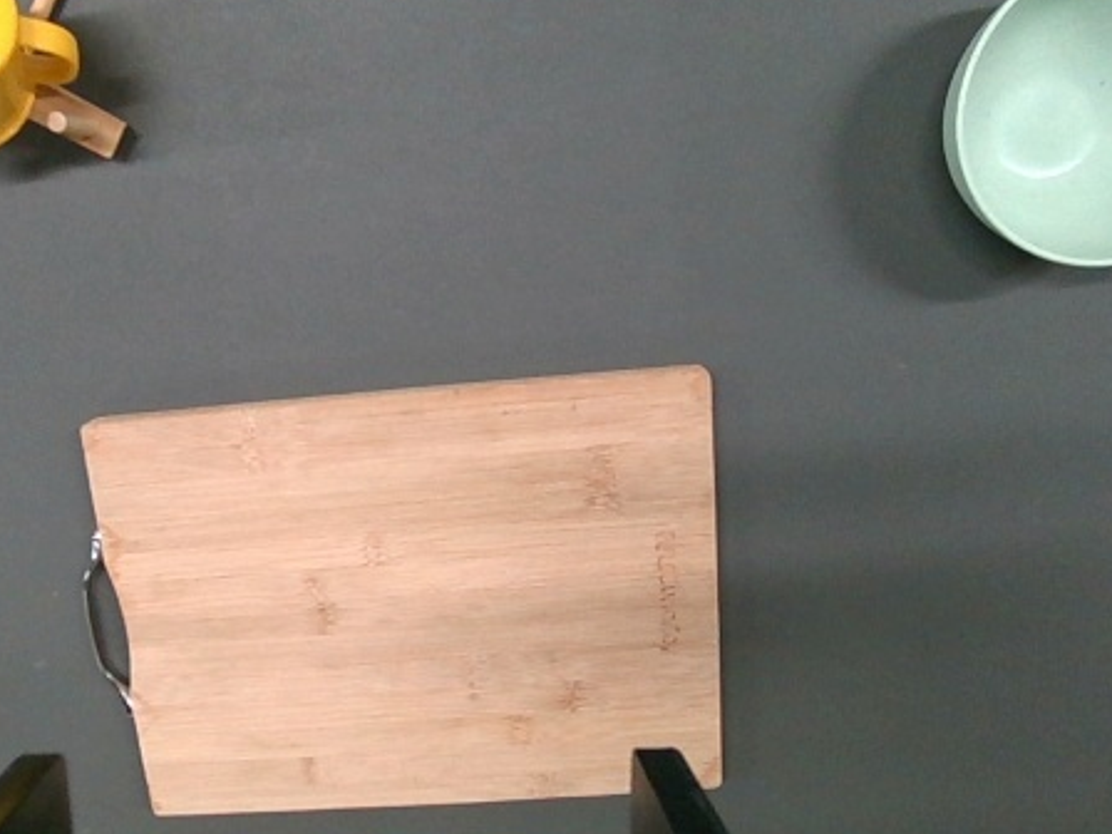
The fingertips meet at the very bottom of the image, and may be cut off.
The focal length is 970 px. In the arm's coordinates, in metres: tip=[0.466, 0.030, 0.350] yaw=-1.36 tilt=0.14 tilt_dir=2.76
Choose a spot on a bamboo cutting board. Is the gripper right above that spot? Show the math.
Bamboo cutting board: at (408, 587)
Spot straight below the gripper: (447, 432)
Offset right in the image ≈ -0.023 m
Offset up in the image ≈ -0.086 m
Image right, in the arm's axes = (cos(yaw), sin(yaw)) = (cos(-1.36), sin(-1.36)) = (0.209, -0.978)
Image up, in the arm's axes = (-sin(yaw), cos(yaw)) = (0.978, 0.209)
Move = offset right · image right + offset up · image up = -0.023 · (0.209, -0.978) + (-0.086) · (0.978, 0.209) = (-0.089, 0.005) m
Target = tip + move = (0.466, 0.030) + (-0.089, 0.005) = (0.377, 0.035) m
Length of the move = √((-0.089)² + 0.005²) = 0.089 m
Lined up (within 0.02 m)? 0.089 ≥ 0.02, so no
